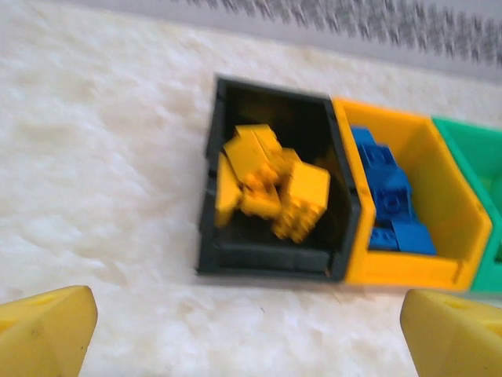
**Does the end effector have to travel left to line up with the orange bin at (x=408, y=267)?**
No.

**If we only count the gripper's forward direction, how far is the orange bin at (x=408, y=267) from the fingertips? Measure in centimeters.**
13.7

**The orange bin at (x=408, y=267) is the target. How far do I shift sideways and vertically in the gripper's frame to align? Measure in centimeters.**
13.6 to the right / 10.0 down

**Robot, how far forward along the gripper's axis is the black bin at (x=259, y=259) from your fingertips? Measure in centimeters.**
12.1

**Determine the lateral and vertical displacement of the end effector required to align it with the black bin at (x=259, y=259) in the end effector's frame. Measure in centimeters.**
0.9 to the right / 7.9 down

